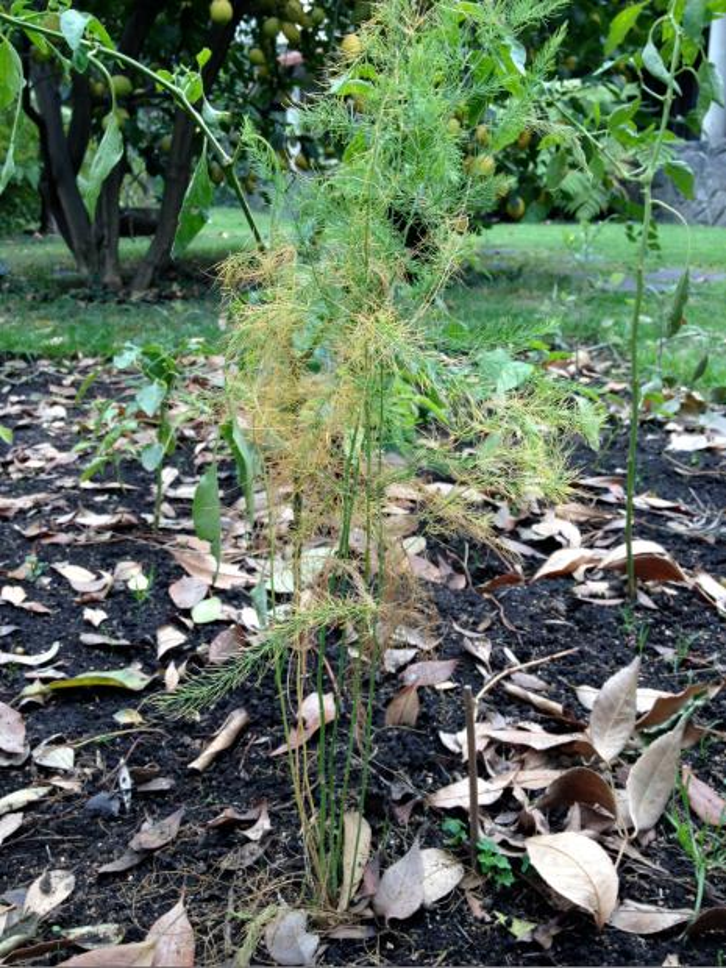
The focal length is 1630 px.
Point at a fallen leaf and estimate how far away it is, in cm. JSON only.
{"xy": [102, 679], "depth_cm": 180.1}
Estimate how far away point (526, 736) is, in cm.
168.2
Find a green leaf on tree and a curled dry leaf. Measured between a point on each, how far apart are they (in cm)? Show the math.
Green leaf on tree: pixel (194, 205), depth ≈ 147.7 cm
Curled dry leaf: pixel (654, 779), depth ≈ 156.9 cm
Gap in the image plane ≈ 68.9 cm
Depth gap = 156.9 − 147.7 = 9.2 cm
Straight-line distance = √(gap in the image plane² + depth gap²) = √(68.9² + 9.2²) = 69.5 cm
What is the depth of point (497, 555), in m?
2.15
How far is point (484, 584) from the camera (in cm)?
205.1
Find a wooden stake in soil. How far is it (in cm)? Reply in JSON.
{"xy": [472, 775], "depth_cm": 142.7}
